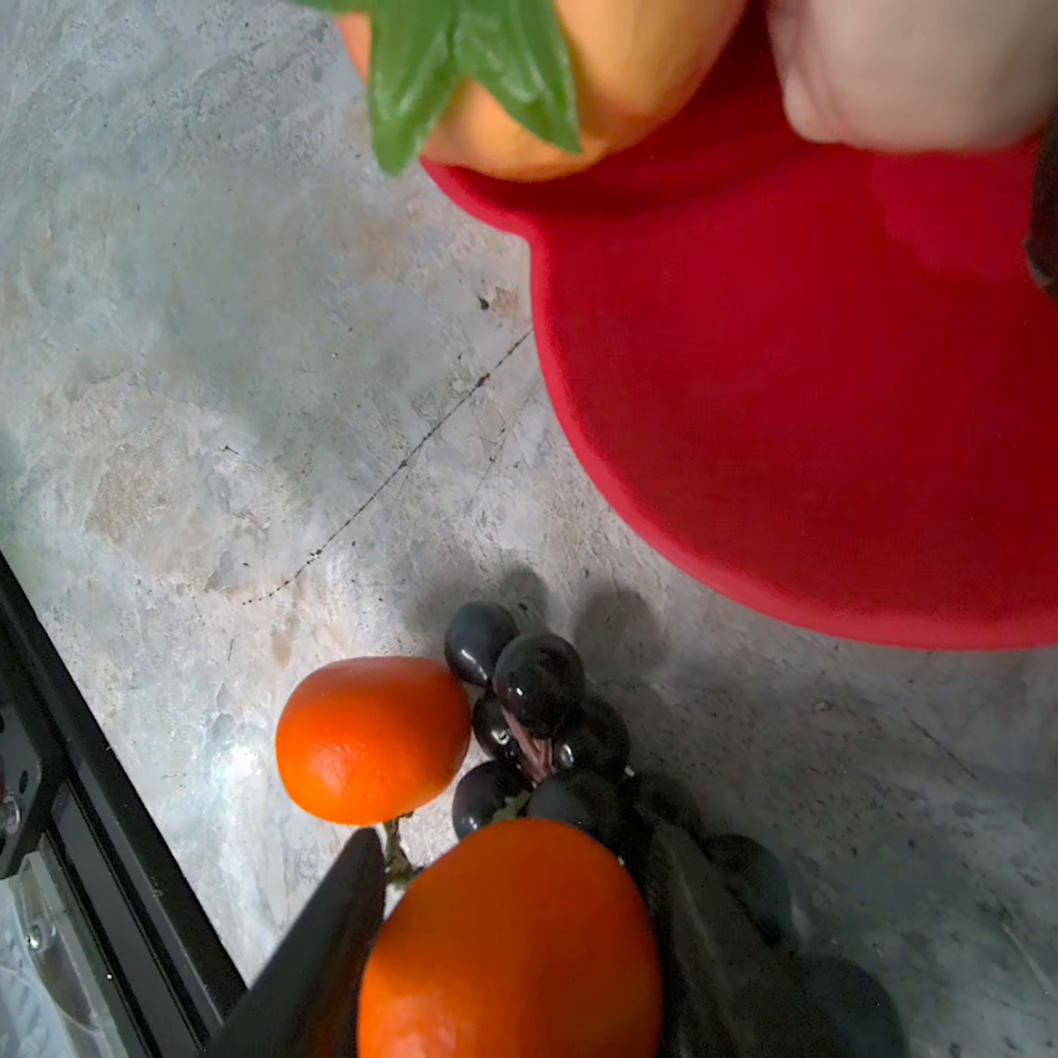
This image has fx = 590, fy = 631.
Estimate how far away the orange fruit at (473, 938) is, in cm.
7.5
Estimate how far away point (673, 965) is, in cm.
7.2
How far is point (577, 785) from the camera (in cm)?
10.9
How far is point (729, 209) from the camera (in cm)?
10.6
